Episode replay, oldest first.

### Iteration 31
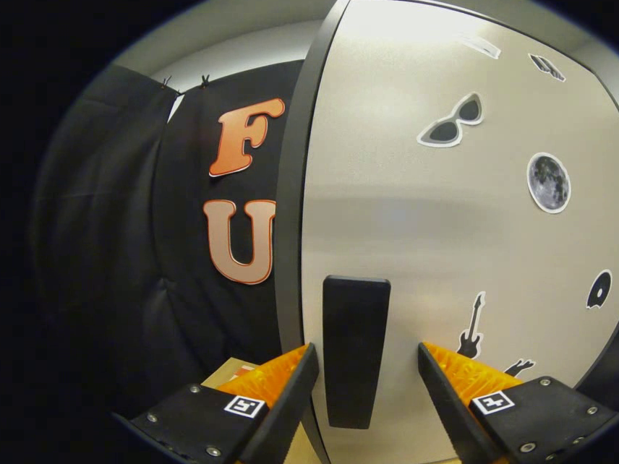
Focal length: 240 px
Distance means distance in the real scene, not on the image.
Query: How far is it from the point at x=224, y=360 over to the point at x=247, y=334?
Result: Approx. 23.5 centimeters.
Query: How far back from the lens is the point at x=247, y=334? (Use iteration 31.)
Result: Approx. 72.2 centimeters.

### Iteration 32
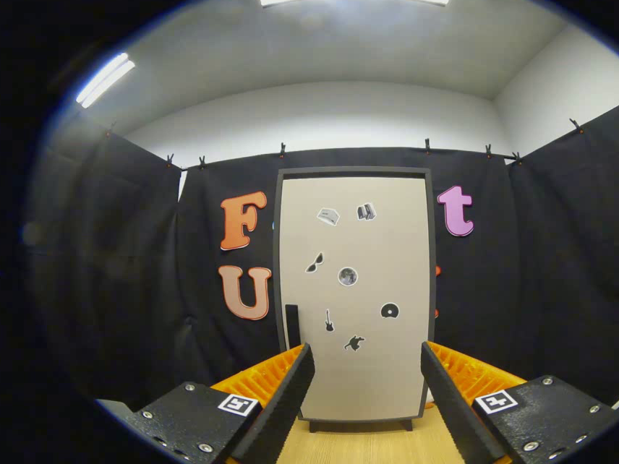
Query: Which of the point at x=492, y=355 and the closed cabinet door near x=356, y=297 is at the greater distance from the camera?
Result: The point at x=492, y=355.
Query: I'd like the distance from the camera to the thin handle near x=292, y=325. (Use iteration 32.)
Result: Approx. 46.9 centimeters.
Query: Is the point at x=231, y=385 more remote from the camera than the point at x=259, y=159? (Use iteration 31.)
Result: No.
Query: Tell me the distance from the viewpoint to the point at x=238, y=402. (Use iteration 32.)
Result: Approx. 6.8 centimeters.
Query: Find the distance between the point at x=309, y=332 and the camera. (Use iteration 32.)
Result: Approx. 48.6 centimeters.
